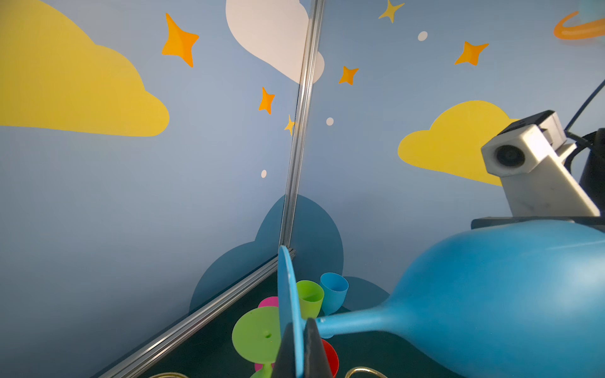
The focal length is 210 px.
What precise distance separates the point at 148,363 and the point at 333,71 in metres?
0.85

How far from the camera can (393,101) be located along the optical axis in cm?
61.1

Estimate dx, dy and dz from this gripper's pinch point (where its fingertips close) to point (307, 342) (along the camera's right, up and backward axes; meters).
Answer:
(0.004, 0.005, 0.015)

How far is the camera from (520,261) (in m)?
0.10

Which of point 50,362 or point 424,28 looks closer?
point 50,362

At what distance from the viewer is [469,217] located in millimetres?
580

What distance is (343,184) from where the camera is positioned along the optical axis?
732 millimetres

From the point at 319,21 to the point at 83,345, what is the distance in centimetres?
92.6

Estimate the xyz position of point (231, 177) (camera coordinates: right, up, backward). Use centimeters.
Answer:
(-17.6, 7.8, -55.7)

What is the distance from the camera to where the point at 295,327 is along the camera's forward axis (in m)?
0.08

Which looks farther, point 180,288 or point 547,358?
point 180,288

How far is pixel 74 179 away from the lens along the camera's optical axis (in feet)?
1.00

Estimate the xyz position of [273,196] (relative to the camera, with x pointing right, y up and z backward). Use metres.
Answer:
(-0.087, 0.045, -0.760)

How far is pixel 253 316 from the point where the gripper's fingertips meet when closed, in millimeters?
179

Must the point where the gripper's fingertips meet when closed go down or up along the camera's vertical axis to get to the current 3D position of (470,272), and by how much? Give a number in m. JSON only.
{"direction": "up", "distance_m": 0.023}

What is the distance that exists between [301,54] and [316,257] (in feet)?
2.15

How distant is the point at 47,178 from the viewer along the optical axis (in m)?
0.28

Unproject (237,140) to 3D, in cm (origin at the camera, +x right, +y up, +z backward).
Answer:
(-15.4, 16.5, -53.8)

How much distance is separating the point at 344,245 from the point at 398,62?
550 millimetres

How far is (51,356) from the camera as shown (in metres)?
0.34

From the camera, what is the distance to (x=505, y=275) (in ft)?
0.32

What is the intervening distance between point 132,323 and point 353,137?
0.72 meters

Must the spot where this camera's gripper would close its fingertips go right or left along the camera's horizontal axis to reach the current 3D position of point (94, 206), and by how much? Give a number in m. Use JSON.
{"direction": "left", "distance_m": 0.318}

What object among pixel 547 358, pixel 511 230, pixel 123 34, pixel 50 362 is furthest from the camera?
pixel 50 362

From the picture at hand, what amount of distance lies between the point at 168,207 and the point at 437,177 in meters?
0.68

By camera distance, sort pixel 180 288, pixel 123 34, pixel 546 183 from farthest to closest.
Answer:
1. pixel 180 288
2. pixel 123 34
3. pixel 546 183
